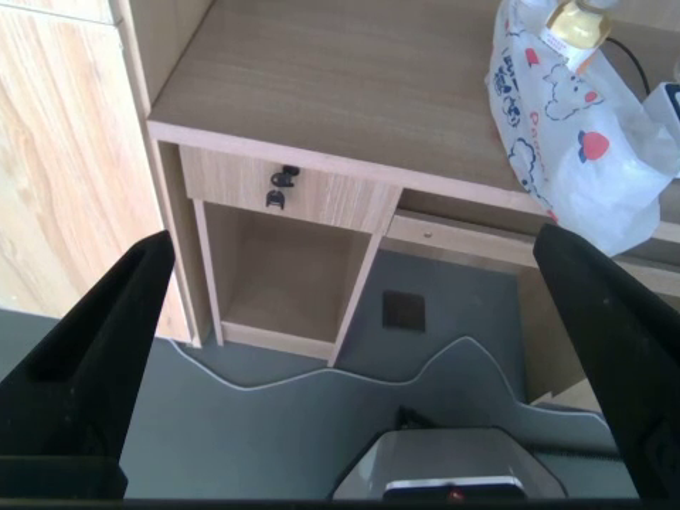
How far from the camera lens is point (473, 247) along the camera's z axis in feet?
2.142

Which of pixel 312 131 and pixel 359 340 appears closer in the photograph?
pixel 312 131

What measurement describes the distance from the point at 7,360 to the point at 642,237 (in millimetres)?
1203

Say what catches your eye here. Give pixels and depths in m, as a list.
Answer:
- open cubby [279, 276]: 1.073 m
- shopping bag [564, 128]: 0.463 m

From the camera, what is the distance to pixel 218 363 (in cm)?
106.3

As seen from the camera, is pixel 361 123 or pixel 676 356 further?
pixel 361 123

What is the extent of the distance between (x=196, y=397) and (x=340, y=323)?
0.384m

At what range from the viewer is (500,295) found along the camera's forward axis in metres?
1.285

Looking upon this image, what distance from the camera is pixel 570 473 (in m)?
1.046

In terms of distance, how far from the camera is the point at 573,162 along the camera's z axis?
1.507 ft

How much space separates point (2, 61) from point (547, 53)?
1.930ft

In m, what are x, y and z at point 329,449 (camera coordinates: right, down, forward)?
(-0.024, 0.424, 0.993)

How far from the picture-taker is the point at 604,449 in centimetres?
109.1

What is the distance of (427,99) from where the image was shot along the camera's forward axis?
614 millimetres

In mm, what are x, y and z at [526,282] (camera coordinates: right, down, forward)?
(489, 72, 1242)

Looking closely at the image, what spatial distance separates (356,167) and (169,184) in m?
0.262

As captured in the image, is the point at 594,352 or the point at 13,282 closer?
the point at 594,352

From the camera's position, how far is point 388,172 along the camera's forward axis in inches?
21.11
